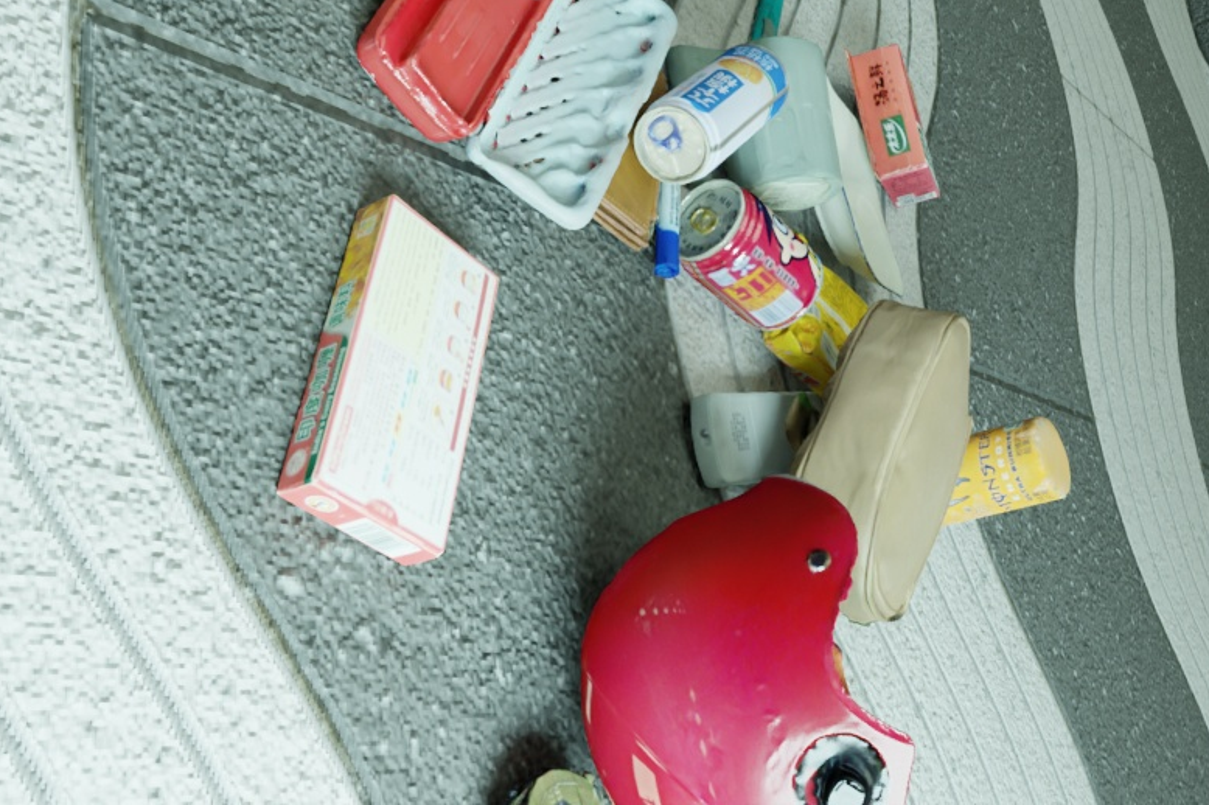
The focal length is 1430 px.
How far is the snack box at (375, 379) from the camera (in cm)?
65.6
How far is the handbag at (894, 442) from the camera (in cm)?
91.6
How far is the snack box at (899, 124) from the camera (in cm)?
120.8
